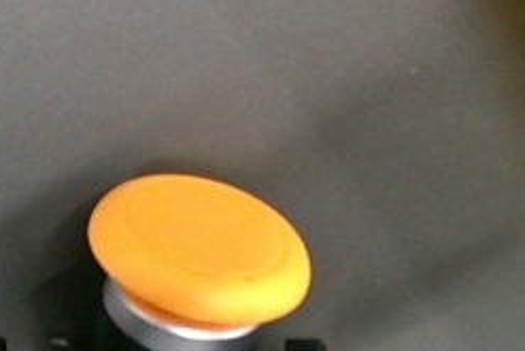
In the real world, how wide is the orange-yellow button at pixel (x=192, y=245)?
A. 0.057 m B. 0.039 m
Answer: B
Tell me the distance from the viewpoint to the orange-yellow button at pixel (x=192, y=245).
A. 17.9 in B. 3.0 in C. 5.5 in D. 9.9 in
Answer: C
